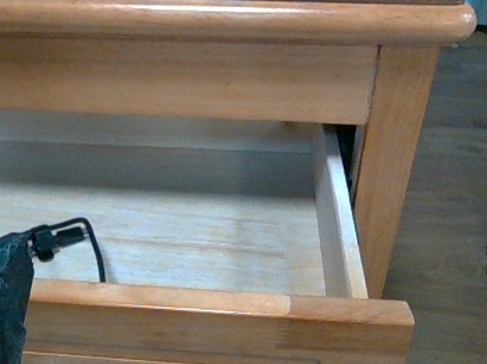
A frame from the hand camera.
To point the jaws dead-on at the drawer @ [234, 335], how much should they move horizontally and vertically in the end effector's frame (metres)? 0.005 right, then 0.145 down
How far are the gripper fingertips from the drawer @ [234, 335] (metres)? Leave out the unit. 0.176
